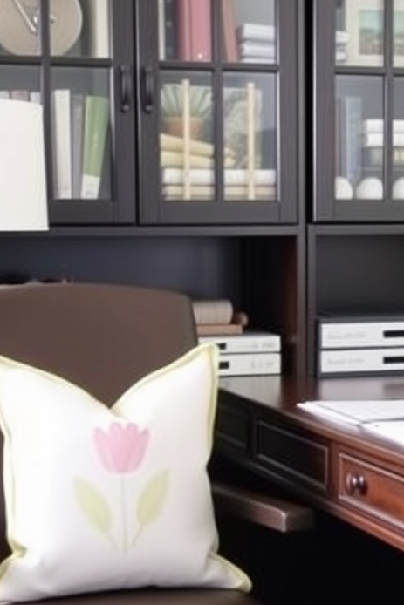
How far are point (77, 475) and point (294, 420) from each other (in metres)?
0.42

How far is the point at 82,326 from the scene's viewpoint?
261cm

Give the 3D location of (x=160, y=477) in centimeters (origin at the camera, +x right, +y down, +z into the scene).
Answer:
(-7, 28, 232)

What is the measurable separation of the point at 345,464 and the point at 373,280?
3.75ft

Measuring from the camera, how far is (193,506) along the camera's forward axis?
2349mm

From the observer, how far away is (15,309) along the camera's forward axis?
2.58 metres

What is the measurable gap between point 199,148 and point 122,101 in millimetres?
186

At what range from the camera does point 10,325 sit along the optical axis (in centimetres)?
257

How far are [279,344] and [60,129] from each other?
643mm

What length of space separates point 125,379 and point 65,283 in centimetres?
24

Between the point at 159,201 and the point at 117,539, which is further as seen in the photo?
the point at 159,201

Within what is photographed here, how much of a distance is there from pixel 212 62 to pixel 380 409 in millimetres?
916

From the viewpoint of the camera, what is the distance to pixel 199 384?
240cm

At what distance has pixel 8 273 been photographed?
3.14 metres

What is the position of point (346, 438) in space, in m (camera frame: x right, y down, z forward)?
(0.23, 0.21, 2.25)

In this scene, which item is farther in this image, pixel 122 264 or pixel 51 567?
pixel 122 264

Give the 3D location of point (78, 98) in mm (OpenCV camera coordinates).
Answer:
(-247, -409, 2925)

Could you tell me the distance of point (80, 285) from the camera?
266 cm

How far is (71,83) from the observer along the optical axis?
292cm

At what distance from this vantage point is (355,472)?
2240 mm

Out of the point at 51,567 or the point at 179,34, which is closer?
the point at 51,567
